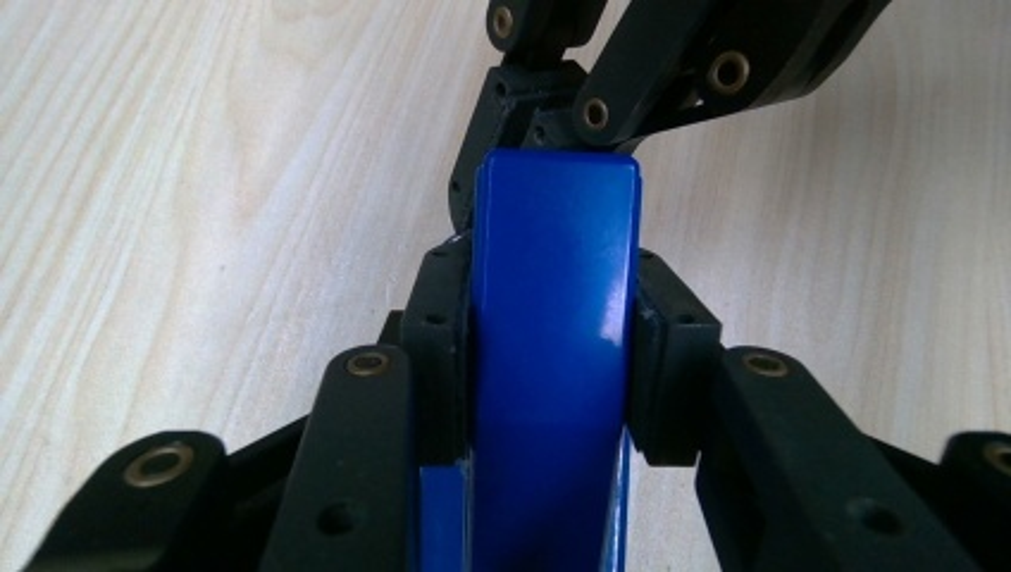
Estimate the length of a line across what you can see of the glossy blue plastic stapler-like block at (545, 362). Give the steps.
Actual span ≈ 2.1 cm
Edge pixels: (478, 360), (626, 366)
Apparent span = sqrt((626 - 478)^2 + (366 - 360)^2) = 148 px
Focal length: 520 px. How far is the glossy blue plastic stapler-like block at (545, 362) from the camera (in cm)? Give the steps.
Depth = focal length * actual span / apparent span = 520 * 2.1 / 148 = 7.4 cm
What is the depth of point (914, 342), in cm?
15.1
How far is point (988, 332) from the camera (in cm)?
15.2
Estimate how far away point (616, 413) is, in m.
0.075
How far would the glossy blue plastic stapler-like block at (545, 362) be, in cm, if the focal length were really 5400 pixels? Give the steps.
Depth = focal length * actual span / apparent span = 5400 * 2.1 / 148 = 76.6 cm
